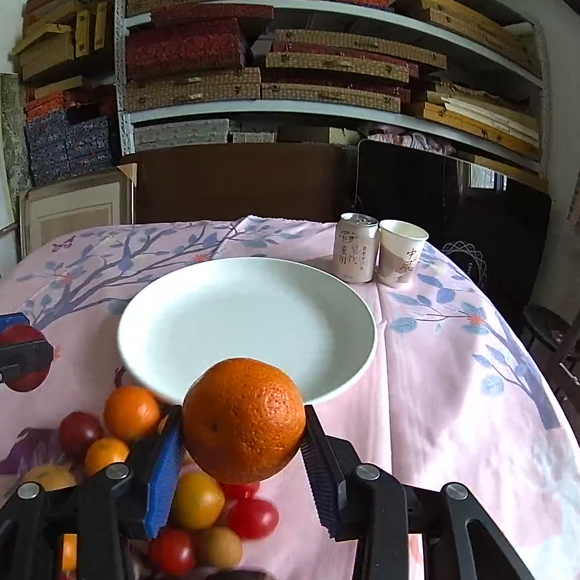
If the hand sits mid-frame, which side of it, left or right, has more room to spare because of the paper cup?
left
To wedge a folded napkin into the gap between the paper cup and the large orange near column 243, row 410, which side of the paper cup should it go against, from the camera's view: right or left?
left
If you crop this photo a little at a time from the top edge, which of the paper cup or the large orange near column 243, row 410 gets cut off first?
the paper cup
